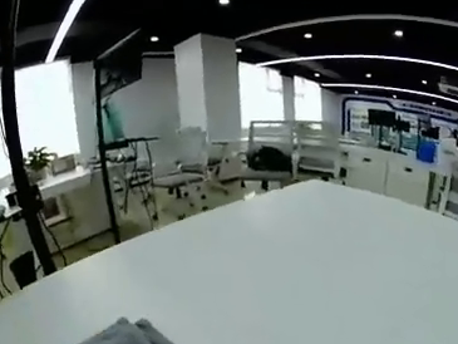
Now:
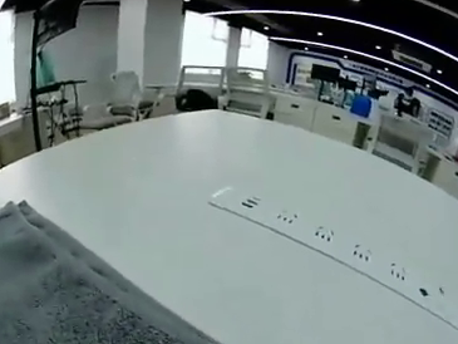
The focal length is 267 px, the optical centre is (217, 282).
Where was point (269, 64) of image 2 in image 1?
[324, 112]
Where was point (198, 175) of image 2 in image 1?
[383, 321]
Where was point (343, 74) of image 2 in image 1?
[397, 116]
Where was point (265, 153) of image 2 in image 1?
[417, 264]
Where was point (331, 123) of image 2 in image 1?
[405, 177]
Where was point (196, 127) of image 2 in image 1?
[320, 215]
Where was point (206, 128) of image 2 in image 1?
[332, 217]
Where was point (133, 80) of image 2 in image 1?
[201, 137]
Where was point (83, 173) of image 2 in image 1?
[225, 308]
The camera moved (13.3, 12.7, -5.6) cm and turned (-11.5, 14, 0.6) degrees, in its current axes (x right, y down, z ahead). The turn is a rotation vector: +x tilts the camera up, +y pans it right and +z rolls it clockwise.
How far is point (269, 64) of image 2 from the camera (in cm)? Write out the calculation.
In image 1: (324, 112)
Lens distortion: too large to triangulate
Estimated depth ≈ 458.4 cm
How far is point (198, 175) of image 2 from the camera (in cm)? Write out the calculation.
In image 1: (383, 321)
Lens distortion: too large to triangulate
Estimated depth ≈ 32.9 cm
